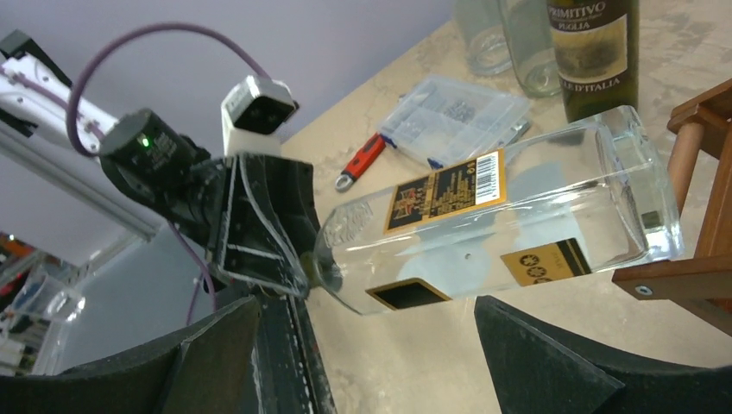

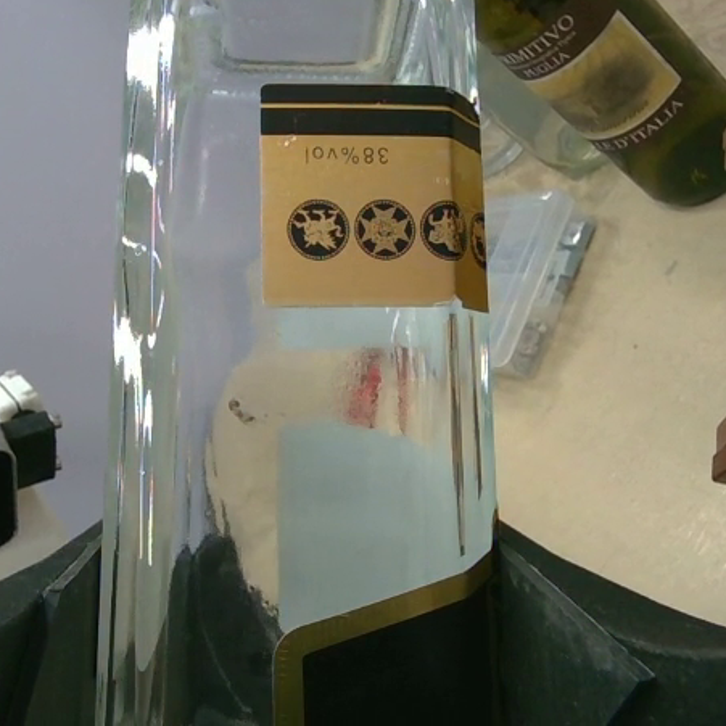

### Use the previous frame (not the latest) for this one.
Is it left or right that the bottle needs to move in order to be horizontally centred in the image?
left

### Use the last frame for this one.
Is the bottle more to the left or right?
right

